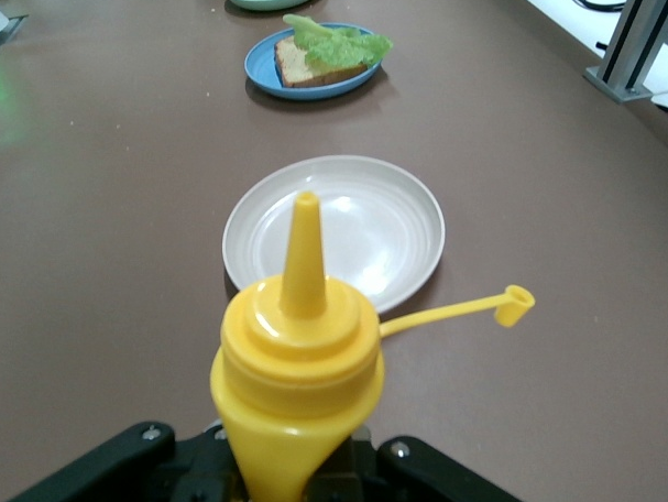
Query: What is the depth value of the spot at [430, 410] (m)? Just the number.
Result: 0.296
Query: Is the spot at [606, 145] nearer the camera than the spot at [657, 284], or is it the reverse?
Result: spot at [657, 284]
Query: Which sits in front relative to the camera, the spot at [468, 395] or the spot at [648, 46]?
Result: spot at [468, 395]
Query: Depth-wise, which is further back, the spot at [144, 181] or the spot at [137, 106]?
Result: spot at [137, 106]
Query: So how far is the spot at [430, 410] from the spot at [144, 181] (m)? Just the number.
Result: 0.395
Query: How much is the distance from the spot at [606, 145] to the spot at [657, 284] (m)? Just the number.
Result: 0.183
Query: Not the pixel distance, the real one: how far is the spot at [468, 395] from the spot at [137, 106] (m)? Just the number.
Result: 0.570
